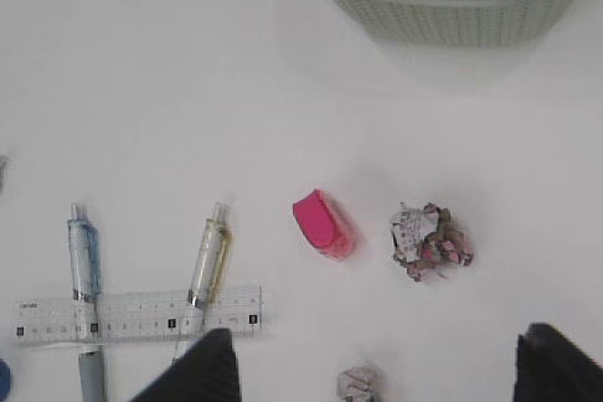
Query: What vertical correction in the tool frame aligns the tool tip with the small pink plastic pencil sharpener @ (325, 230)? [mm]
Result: 67 millimeters down
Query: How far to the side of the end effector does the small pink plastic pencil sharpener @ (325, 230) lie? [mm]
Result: 22 millimeters to the left
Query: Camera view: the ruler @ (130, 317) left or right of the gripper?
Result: left
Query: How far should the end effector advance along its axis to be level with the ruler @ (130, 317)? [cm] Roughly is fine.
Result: about 21 centimeters
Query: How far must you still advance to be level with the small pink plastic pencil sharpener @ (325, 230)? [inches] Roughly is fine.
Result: about 8 inches
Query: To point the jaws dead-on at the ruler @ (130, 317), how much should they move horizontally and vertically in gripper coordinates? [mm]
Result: 141 millimeters to the left, then 131 millimeters down
